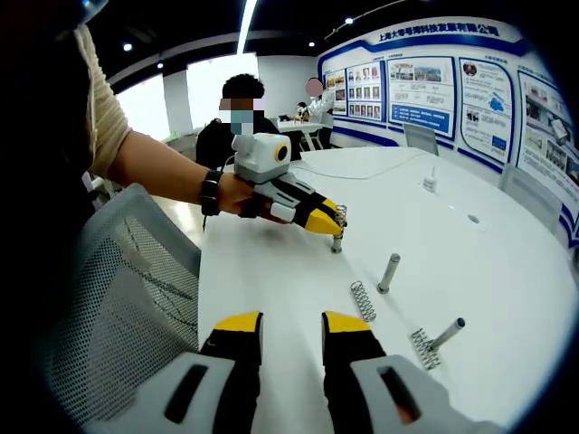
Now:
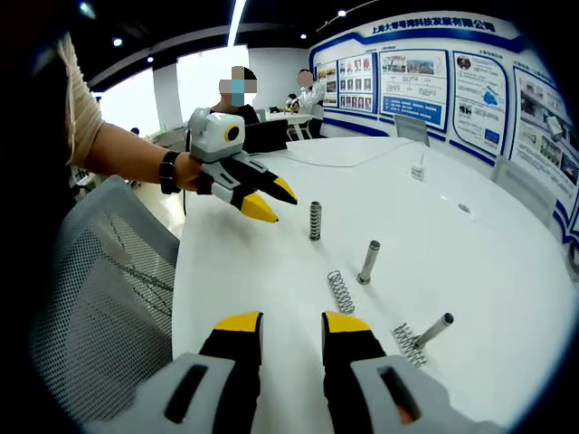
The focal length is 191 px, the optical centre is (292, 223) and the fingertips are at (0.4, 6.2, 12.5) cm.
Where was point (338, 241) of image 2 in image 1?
[359, 253]
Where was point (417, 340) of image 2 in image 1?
[432, 343]
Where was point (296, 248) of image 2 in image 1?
[319, 259]
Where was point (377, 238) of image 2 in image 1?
[397, 251]
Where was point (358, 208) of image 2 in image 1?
[376, 220]
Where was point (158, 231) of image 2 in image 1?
[180, 240]
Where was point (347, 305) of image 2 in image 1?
[369, 313]
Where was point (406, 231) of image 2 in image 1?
[421, 243]
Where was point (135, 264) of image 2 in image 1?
[155, 272]
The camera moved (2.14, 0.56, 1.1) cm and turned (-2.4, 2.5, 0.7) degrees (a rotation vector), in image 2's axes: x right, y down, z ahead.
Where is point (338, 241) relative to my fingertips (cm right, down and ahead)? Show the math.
Match in image 1: (359, 253)
Lens distortion: too large to triangulate
Estimated depth ~ 26.7 cm
Right of the camera ~ 6.6 cm
Down from the camera ~ 2.6 cm
Offset = (right, down, depth) - fingertips = (6.6, 2.6, 26.7) - (0.4, 6.2, 12.5) = (6.2, -3.6, 14.2) cm
Would closing now pinch that exact spot? no
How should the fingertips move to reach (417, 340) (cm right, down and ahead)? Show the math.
Match in image 1: (432, 343)
Lens distortion: too large to triangulate
Estimated depth ~ 13.1 cm
Right of the camera ~ 12.2 cm
Down from the camera ~ 11.5 cm
Offset = (right, down, depth) - fingertips = (12.2, 11.5, 13.1) - (0.4, 6.2, 12.5) = (11.8, 5.3, 0.6) cm
Would closing now pinch that exact spot? no
